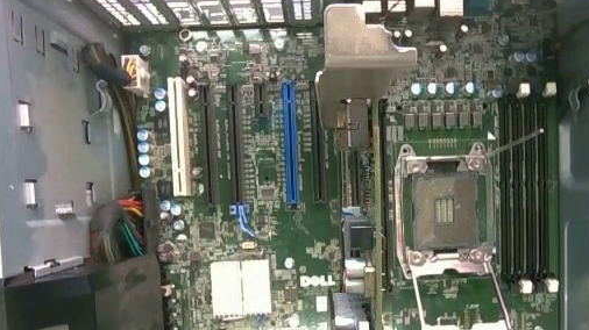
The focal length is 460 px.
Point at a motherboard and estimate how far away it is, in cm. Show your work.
Position in the image: (256, 184)
Edge pixels: (161, 212), (557, 190)
Apparent size = √((557 − 161)² + (212 − 190)²) = 397 px
True size ≈ 30.4 cm
Distance = focal length × true size ÷ apparent size = 460 × 30.4 ÷ 397 = 35.2 cm
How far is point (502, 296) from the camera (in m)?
0.359
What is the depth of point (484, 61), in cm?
34.8
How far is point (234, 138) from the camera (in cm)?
34.5
